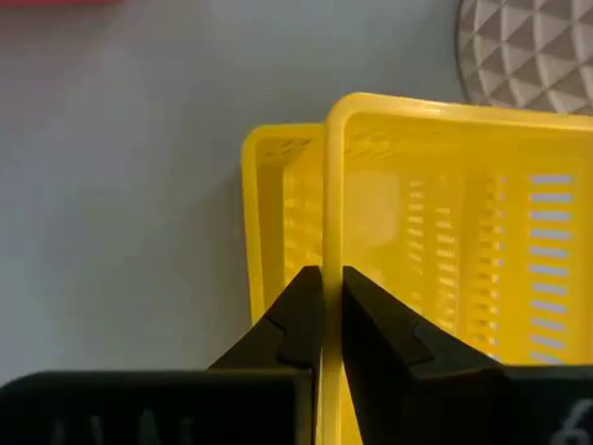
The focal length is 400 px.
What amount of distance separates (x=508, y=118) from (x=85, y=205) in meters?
0.168

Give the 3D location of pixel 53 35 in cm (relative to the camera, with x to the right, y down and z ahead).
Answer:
(-10.0, -7.7, 16.0)

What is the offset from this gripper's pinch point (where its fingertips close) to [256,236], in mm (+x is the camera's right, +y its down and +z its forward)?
(-24, -13, 42)

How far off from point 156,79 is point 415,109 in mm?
125

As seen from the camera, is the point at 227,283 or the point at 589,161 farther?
the point at 227,283

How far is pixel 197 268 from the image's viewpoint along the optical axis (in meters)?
0.197

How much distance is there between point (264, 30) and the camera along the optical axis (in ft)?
0.621

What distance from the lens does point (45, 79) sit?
162 mm

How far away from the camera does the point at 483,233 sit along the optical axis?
17.0cm

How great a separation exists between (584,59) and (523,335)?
112mm

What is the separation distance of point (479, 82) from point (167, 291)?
193 mm

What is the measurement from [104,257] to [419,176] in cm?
14.9

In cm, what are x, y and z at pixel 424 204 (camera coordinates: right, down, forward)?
(5.9, -0.8, 18.4)

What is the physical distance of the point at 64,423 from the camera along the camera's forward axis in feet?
0.109

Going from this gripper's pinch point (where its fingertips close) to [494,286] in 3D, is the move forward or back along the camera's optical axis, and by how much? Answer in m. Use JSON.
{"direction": "forward", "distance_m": 0.058}

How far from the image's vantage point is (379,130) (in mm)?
118

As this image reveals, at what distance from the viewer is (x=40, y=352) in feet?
0.585

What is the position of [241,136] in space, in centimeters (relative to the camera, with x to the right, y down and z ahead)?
(-2.7, -4.2, 19.3)

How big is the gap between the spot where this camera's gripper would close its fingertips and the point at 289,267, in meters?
0.052

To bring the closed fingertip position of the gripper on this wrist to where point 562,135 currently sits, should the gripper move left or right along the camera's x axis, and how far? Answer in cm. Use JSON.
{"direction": "right", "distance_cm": 7.8}

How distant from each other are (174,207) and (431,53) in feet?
0.536

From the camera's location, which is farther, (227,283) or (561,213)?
(227,283)

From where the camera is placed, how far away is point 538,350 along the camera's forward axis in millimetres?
153

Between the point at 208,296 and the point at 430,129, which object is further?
the point at 208,296

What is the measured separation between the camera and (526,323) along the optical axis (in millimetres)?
157
